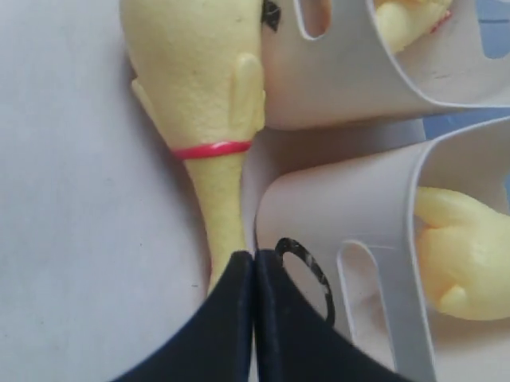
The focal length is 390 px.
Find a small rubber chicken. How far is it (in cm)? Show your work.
Pixel: (463, 244)
Edges: (462, 193), (462, 317)
Span in the image = 317 − 193 = 124 px
Physical span ≈ 8.9 cm
Distance = focal length × physical span ÷ span in the image = 390 × 8.9 ÷ 124 = 28.0 cm
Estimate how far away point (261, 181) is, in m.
0.323
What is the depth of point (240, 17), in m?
0.222
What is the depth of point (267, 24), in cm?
25.6
